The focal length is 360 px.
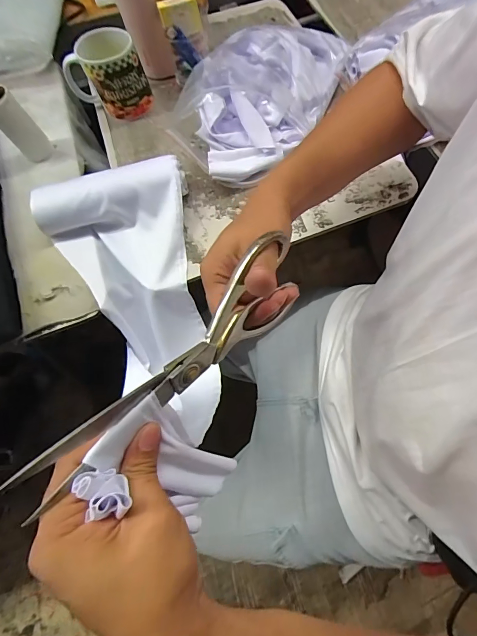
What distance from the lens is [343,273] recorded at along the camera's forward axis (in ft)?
4.294

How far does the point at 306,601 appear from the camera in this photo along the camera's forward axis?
98.0cm

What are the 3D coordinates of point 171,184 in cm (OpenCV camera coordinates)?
(-8.3, -17.8, 47.3)

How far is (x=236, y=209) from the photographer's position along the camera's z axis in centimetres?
50.0

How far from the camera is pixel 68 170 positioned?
57.5 cm

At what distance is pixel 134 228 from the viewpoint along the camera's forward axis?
0.506 meters

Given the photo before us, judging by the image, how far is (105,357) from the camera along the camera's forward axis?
4.151 feet

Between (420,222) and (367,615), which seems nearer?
(420,222)

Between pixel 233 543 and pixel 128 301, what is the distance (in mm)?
382

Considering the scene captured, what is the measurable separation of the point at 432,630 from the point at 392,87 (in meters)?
1.215

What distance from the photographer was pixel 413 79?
0.986ft

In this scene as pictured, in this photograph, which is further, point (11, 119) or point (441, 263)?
point (11, 119)

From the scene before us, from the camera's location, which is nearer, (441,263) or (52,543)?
(52,543)

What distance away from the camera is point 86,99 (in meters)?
0.597

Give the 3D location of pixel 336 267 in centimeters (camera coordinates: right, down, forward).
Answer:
(37.6, -19.8, 129.4)

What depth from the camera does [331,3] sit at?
63.8 cm

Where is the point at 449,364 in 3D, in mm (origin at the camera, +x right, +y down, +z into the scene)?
(167, 35, 267)

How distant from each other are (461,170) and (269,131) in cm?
31.7

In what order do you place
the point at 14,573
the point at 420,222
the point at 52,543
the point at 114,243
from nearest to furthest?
the point at 52,543 → the point at 420,222 → the point at 114,243 → the point at 14,573

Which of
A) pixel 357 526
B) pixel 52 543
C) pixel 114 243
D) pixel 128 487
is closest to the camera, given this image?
pixel 52 543

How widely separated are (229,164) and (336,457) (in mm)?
428

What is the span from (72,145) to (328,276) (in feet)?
3.083

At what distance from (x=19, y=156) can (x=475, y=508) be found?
2.417 feet
